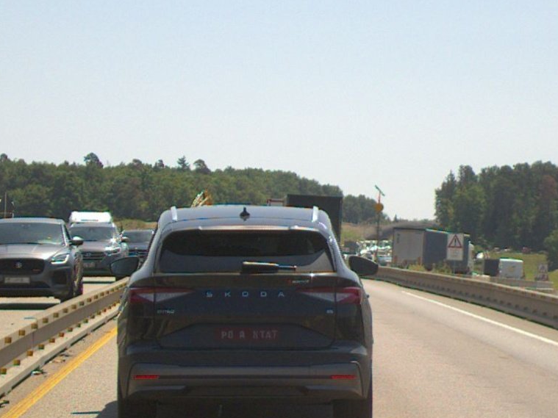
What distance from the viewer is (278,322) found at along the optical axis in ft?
54.2

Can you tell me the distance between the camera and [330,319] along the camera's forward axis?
54.2 ft

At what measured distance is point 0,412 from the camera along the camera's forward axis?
1943 centimetres

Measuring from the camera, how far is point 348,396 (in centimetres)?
1655

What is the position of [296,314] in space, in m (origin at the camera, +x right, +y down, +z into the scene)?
(0.12, 0.68, 16.45)

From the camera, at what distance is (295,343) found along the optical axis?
16.6m

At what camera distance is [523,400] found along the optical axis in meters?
20.8

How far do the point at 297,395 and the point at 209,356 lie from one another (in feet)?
2.19

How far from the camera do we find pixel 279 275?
1674 cm

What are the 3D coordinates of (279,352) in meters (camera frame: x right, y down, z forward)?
(0.00, 0.94, 16.53)

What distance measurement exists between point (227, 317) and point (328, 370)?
74cm

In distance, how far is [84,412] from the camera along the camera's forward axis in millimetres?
19416

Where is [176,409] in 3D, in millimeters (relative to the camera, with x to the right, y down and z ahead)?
(-696, 1355, 17111)

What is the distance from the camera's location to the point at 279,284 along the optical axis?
16.6 metres
